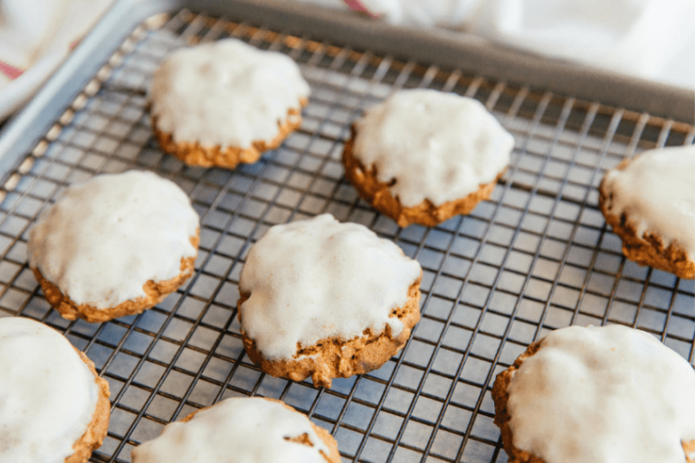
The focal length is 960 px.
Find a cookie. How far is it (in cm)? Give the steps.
Pixel: (326, 299)
Edges: (239, 312), (418, 288)
Size in pixels = sqrt((418 - 239)^2 + (312 - 288)^2) = 181 px
True size: about 7.0 cm
Depth = focal length * true size / size in pixels = 960 * 7.0 / 181 = 37.1 cm
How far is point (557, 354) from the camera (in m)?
0.358
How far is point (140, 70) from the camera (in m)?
0.490
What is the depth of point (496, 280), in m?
0.404
